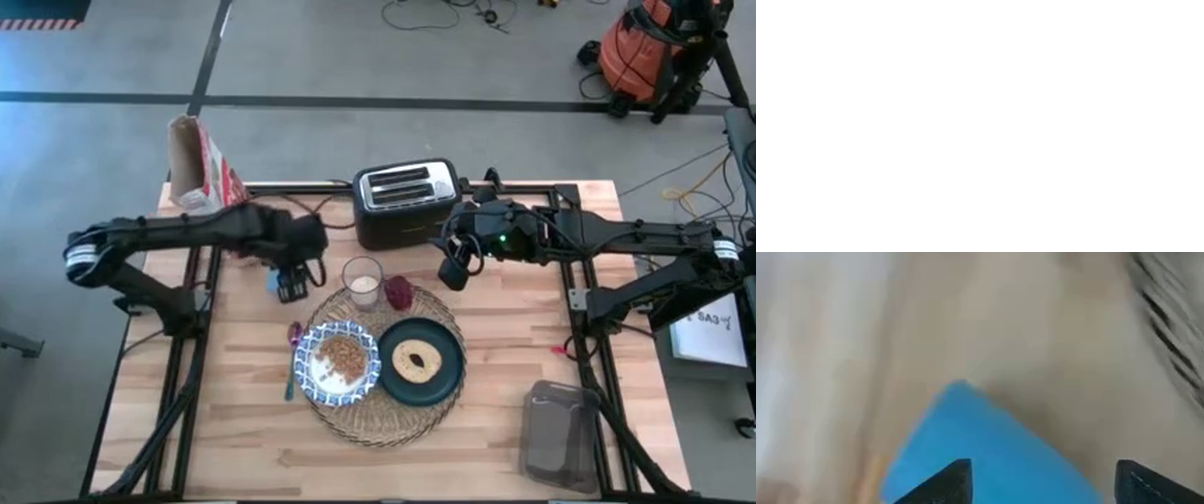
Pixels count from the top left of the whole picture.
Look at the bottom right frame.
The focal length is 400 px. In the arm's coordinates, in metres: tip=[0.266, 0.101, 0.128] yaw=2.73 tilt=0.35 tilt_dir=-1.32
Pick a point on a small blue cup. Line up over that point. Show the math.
Small blue cup: pixel (994, 483)
Where the gripper would land: (1076, 422)
Error right in the picture ≈ -0.036 m
Error up in the picture ≈ -0.023 m
Picture right, in the arm's axes = (cos(yaw), sin(yaw)) = (cos(2.73), sin(2.73)) = (-0.916, 0.400)
Picture up, in the arm's axes = (-sin(yaw), cos(yaw)) = (-0.400, -0.916)
Move = error right × picture right + error up × picture up = -0.036 × (-0.916, 0.400) + (-0.023) × (-0.400, -0.916) = (0.042, 0.007) m
Goal = tip + move = (0.266, 0.101) + (0.042, 0.007) = (0.308, 0.108) m
Distance to move = √(0.042² + 0.007²) = 0.043 m
Lined up before moving (within 0.02 m)? 0.043 ≥ 0.02, so no
